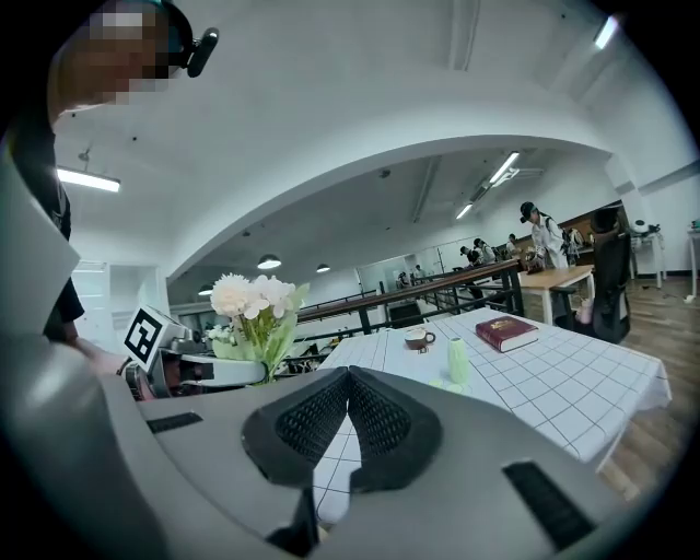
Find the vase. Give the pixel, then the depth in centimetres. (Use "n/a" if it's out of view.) (458, 360), 36 cm
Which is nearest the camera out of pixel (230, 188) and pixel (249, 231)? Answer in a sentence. Between pixel (230, 188) and pixel (249, 231), the one more in the foreground is pixel (230, 188).
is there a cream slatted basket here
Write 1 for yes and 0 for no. 0
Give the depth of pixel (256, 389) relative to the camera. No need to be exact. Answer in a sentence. The distance between the lens and pixel (256, 389) is 7 cm.
